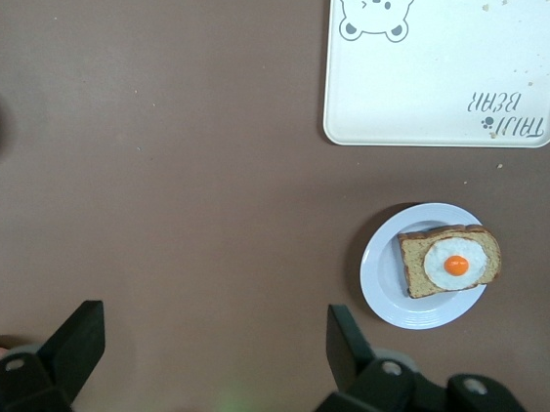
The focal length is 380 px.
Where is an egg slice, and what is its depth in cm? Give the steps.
Location: (455, 261)
Opposite edges: (424, 263), (486, 263)
Size in the image = 486 - 424 = 62 px
Real size: about 9.5 cm
Distance = focal length * real size / size in the image = 380 * 9.5 / 62 = 58.2 cm
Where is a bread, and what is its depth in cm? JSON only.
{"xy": [416, 245], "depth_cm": 58.5}
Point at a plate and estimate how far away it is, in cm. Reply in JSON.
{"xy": [384, 282], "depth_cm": 62.5}
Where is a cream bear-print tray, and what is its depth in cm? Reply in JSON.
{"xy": [440, 43], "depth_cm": 56.8}
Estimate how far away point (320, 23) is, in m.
0.556
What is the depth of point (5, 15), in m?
0.533
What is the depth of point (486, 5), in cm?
55.9
